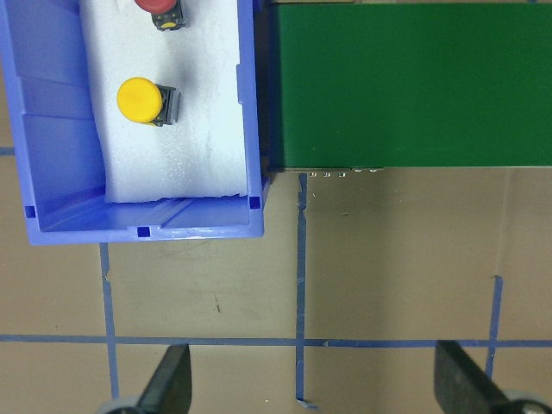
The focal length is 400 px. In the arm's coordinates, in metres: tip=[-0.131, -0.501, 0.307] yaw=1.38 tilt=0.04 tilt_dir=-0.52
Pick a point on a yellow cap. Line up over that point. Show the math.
Yellow cap: pixel (139, 97)
Where the gripper would land: (294, 216)
Error right in the image ≈ -0.134 m
Error up in the image ≈ 0.127 m
Image right, in the arm's axes = (cos(yaw), sin(yaw)) = (cos(1.38), sin(1.38)) = (0.190, 0.982)
Image up, in the arm's axes = (-sin(yaw), cos(yaw)) = (-0.982, 0.190)
Move = error right × image right + error up × image up = -0.134 × (0.190, 0.982) + 0.127 × (-0.982, 0.190) = (-0.150, -0.107) m
New position = tip + move = (-0.131, -0.501) + (-0.150, -0.107) = (-0.281, -0.608) m
Length of the move = √((-0.150)² + (-0.107)²) = 0.184 m
Lined up to begin with (within 0.02 m)? 0.184 ≥ 0.02, so no
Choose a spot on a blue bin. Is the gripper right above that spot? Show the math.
Blue bin: pixel (58, 153)
Where the gripper would land: (294, 216)
Error right in the image ≈ -0.218 m
Error up in the image ≈ 0.081 m
Image right, in the arm's axes = (cos(yaw), sin(yaw)) = (cos(1.38), sin(1.38)) = (0.190, 0.982)
Image up, in the arm's axes = (-sin(yaw), cos(yaw)) = (-0.982, 0.190)
Move = error right × image right + error up × image up = -0.218 × (0.190, 0.982) + 0.081 × (-0.982, 0.190) = (-0.121, -0.199) m
New position = tip + move = (-0.131, -0.501) + (-0.121, -0.199) = (-0.252, -0.700) m
Length of the move = √((-0.121)² + (-0.199)²) = 0.233 m
Lined up (within 0.02 m)? 0.233 ≥ 0.02, so no
